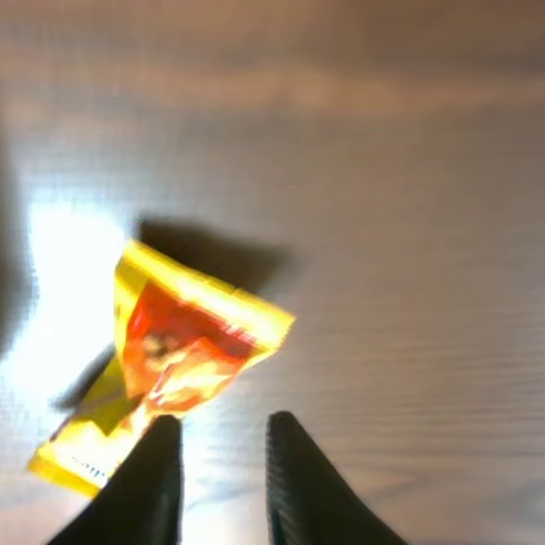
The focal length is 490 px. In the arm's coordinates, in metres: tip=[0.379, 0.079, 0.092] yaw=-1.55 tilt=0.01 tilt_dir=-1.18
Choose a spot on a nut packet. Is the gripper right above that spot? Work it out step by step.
Nut packet: at (200, 330)
Where the gripper would land: (215, 247)
Gap right in the picture: about -0.005 m
Gap up in the picture: about -0.021 m
Picture right, in the arm's axes = (cos(yaw), sin(yaw)) = (cos(-1.55), sin(-1.55)) = (0.021, -1.000)
Picture up, in the arm's axes = (-sin(yaw), cos(yaw)) = (1.000, 0.021)
Move = gap right * picture right + gap up * picture up = -0.005 * (0.021, -1.000) + (-0.021) * (1.000, 0.021) = (-0.021, 0.005) m
Target = tip + move = (0.379, 0.079) + (-0.021, 0.005) = (0.358, 0.084) m
Length of the move = sqrt((-0.021)^2 + 0.005^2) = 0.022 m
Lined up (within 0.02 m)? 0.022 >= 0.02, so no
